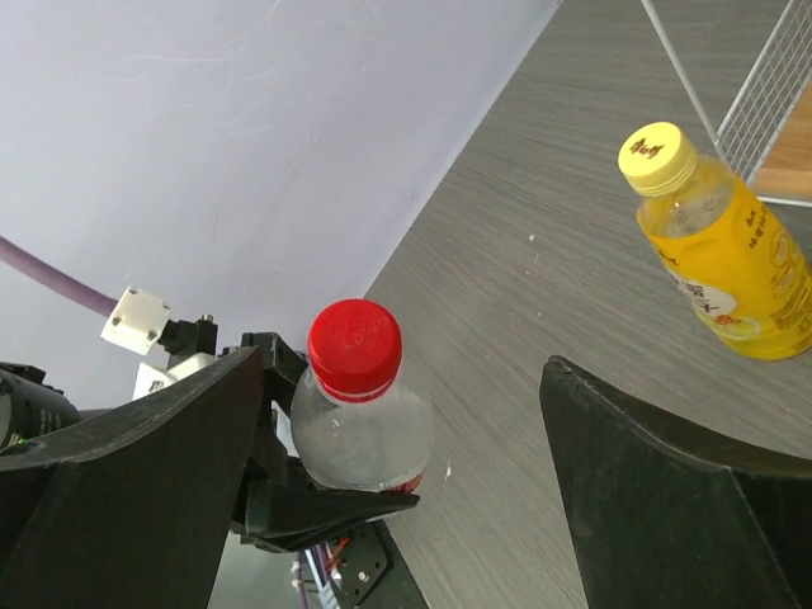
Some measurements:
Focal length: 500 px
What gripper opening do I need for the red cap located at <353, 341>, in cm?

The red cap located at <353, 341>: about 3 cm.

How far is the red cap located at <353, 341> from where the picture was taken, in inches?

Roughly 6 in from the viewpoint.

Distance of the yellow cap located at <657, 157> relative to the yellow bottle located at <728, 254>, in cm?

They're about 7 cm apart.

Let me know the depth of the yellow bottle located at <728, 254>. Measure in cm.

It's 25 cm away.

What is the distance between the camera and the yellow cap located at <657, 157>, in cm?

22 cm from the camera.

